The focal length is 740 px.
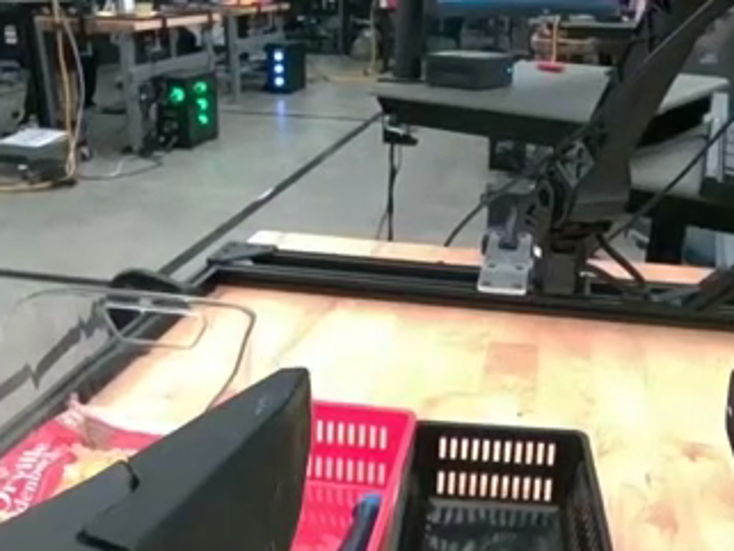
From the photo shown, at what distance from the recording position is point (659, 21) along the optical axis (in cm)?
54.7

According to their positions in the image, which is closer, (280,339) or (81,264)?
(280,339)

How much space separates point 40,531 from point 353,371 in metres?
0.58

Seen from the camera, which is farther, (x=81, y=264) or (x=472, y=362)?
(x=81, y=264)

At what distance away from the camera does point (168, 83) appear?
460.7cm

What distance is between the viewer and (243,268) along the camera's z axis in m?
0.82

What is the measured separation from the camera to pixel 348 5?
5360 millimetres

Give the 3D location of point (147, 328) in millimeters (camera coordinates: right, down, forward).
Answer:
(-200, 48, 711)

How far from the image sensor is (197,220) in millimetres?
3484

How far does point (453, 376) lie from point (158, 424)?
237 millimetres

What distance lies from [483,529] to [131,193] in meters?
3.67

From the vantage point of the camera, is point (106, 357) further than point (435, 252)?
No

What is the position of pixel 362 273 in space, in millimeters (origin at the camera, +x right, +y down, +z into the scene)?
(-3, -3, 818)

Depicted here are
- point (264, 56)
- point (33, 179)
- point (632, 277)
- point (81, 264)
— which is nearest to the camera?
point (632, 277)

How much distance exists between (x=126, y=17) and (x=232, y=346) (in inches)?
145.36

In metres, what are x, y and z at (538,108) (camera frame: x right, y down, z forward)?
(0.260, -0.253, 1.095)

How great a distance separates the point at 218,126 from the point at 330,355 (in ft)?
15.33

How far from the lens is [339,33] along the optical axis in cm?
545.1

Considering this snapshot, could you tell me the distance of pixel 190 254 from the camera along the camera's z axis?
3099mm

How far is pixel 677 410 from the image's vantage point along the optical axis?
570 mm

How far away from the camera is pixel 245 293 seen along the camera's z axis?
2.600 ft

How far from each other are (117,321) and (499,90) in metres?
0.76

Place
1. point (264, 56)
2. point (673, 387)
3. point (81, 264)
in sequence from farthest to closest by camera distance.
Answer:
point (264, 56)
point (81, 264)
point (673, 387)
